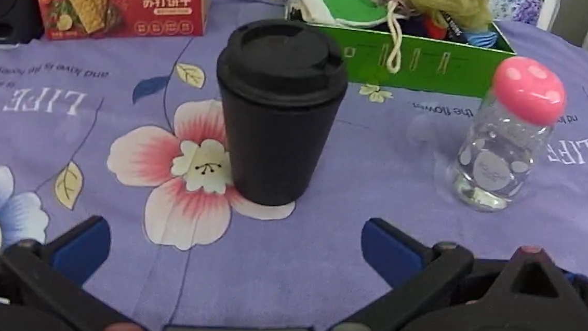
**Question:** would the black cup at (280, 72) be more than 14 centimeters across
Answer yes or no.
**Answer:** No.

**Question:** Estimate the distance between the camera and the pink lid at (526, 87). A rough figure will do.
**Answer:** 22 centimeters.

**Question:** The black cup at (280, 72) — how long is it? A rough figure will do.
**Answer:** 13 centimeters.

